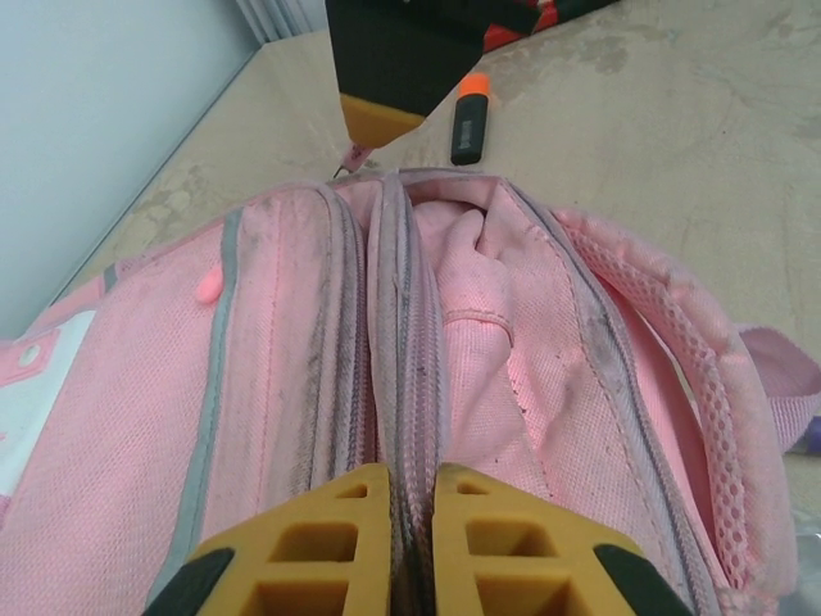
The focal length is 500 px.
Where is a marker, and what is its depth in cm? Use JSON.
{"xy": [475, 89], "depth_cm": 43.8}
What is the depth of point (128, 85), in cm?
59.5
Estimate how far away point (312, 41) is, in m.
0.66
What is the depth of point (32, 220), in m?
0.50
